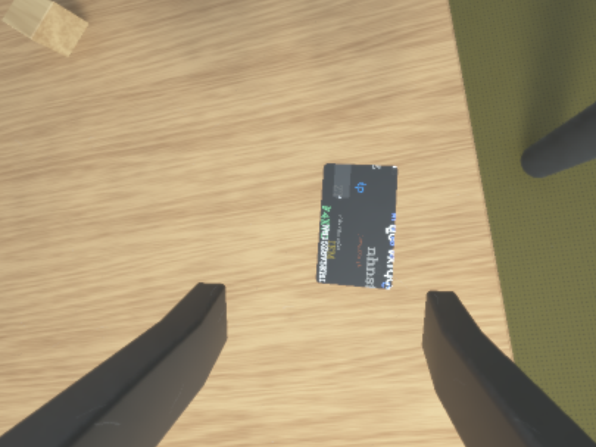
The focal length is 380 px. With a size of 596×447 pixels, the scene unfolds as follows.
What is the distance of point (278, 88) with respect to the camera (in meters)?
0.289

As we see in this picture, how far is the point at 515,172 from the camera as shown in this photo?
3.117 feet

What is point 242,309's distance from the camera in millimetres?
297

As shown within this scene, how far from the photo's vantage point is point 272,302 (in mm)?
290

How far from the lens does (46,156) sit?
350mm

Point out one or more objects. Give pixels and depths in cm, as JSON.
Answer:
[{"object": "card", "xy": [356, 225], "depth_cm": 27.0}, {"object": "cube", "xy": [44, 21], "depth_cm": 31.2}]

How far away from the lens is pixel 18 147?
0.358 meters

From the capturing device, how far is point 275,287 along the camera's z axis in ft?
0.948
